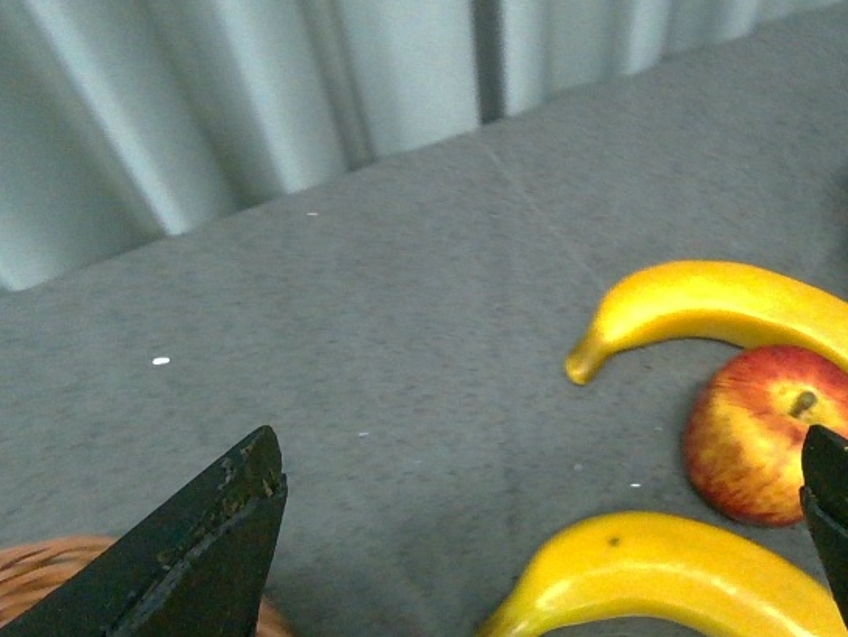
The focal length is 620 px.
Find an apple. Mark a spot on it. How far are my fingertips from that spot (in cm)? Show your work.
Where the fingertips would meet: pixel (528, 436), depth ≈ 10.2 cm
Apple: pixel (770, 427), depth ≈ 23.7 cm
Forward = object depth − fingertip depth = 23.7 − 10.2 = 13.5 cm
Right of the fingertips ≈ 10.5 cm
Down from the fingertips ≈ 2.5 cm
Straight-line distance = √(forward² + right² + down²) = √(13.5² + 10.5² + 2.5²) = 17.3 cm
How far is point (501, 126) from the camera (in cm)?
48.0
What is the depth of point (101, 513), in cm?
29.4
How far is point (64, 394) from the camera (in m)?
0.34
